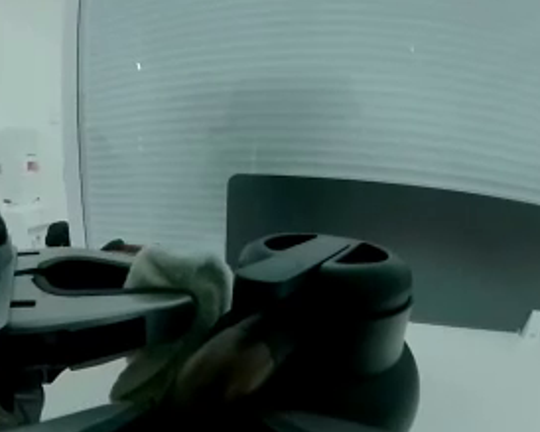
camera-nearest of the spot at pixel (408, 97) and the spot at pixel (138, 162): spot at pixel (408, 97)
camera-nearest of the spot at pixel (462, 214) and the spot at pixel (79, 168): spot at pixel (462, 214)
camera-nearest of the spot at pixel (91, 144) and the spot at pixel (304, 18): spot at pixel (304, 18)
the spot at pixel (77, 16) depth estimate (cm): 55
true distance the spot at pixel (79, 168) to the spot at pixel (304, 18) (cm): 57
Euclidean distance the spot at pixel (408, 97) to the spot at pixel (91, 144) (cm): 66
